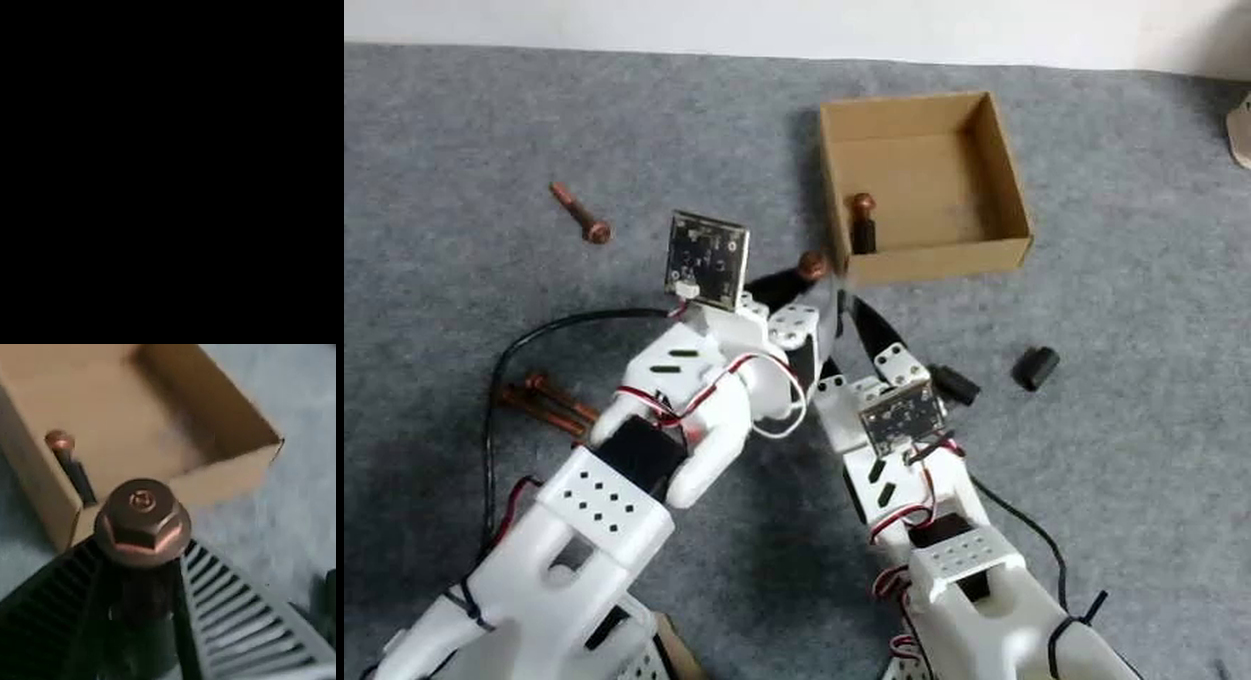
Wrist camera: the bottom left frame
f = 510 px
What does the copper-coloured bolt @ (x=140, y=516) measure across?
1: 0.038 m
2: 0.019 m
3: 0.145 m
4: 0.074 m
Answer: 2
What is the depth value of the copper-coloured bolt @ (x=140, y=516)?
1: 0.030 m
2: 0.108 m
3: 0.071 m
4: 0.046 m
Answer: 2
